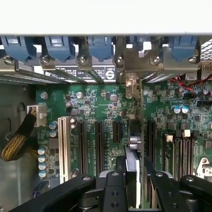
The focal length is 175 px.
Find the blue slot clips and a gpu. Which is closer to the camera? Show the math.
Blue slot clips: pixel (99, 46), depth ≈ 8.3 cm
Gpu: pixel (132, 174), depth ≈ 12.3 cm
Compare the depths: 8.3 < 12.3
Answer: blue slot clips
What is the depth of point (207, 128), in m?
0.212
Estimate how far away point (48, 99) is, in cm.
20.5
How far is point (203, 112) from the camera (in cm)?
21.0
